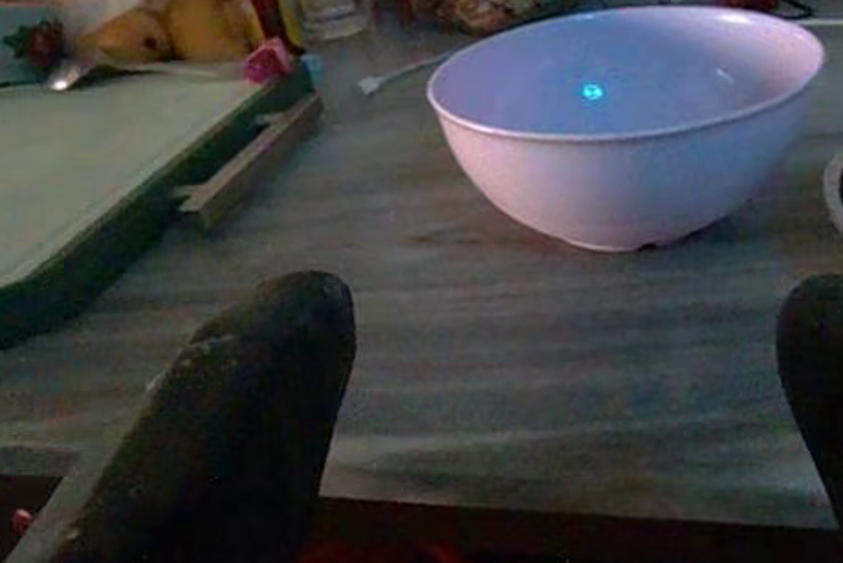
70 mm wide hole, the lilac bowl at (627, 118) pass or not no
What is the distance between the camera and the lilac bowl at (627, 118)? 310 mm
